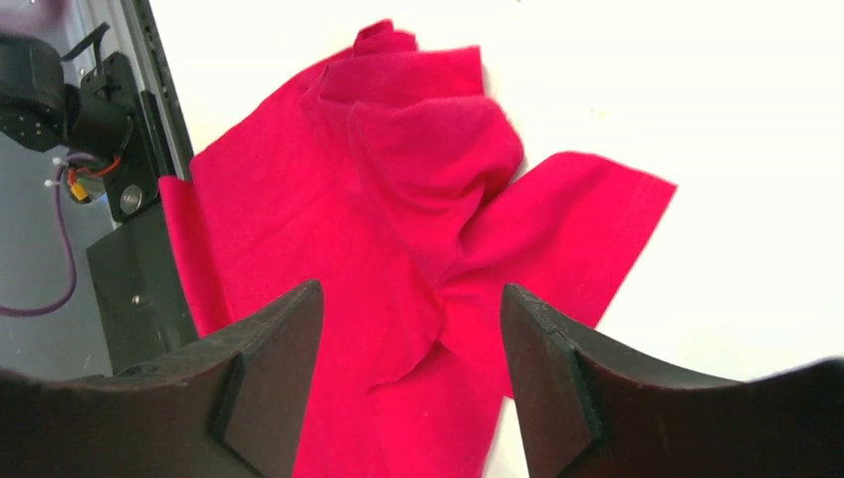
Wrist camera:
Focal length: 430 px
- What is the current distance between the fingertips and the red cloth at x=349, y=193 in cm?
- 23.9 centimeters.
